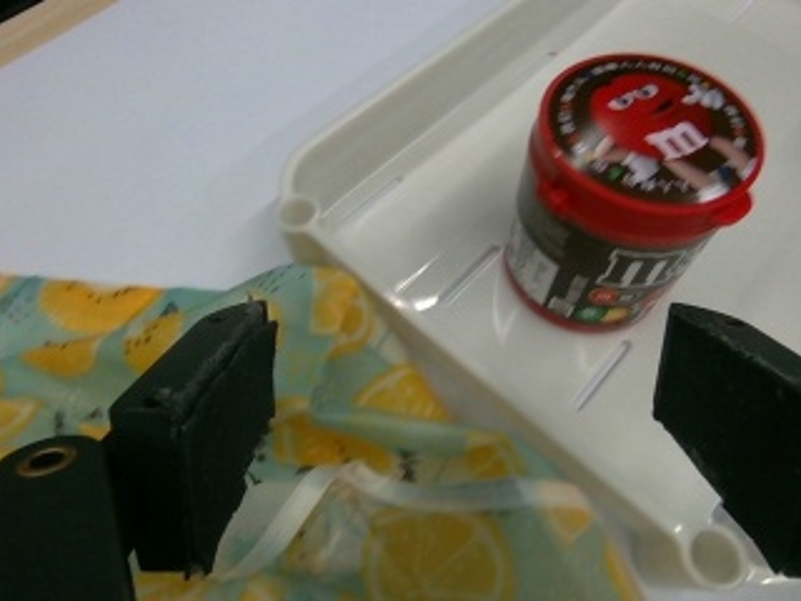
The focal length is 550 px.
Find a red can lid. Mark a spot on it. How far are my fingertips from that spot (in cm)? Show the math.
Where the fingertips would meet: pixel (464, 336), depth ≈ 11.4 cm
Red can lid: pixel (649, 143), depth ≈ 14.9 cm
Forward = object depth - fingertip depth = 14.9 - 11.4 = 3.5 cm
Right of the fingertips ≈ 5.4 cm
Down from the fingertips ≈ -5.1 cm
Distance = sqrt(forward^2 + right^2 + down^2) = sqrt(3.5^2 + 5.4^2 + (-5.1)^2) = 8.2 cm
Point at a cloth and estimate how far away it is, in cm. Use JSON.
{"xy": [404, 507], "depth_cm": 15.6}
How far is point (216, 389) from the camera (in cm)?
7.3
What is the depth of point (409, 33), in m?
0.295
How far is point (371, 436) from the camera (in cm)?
15.4
